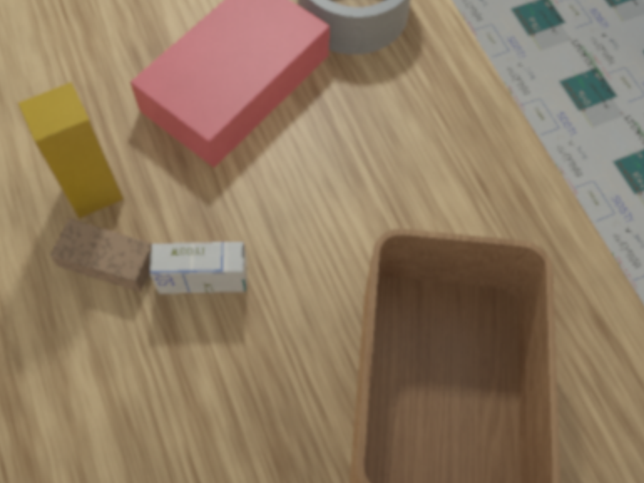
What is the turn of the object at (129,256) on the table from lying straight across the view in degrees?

17

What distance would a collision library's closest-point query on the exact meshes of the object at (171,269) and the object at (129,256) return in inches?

0.2

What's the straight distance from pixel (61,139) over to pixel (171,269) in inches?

4.3

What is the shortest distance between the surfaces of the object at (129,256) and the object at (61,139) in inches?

0.3

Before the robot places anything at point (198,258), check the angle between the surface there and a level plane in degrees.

0

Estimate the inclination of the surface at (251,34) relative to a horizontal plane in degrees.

0

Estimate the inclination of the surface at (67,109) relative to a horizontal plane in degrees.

0

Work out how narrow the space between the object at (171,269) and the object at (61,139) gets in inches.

2.4

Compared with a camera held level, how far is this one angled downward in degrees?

66

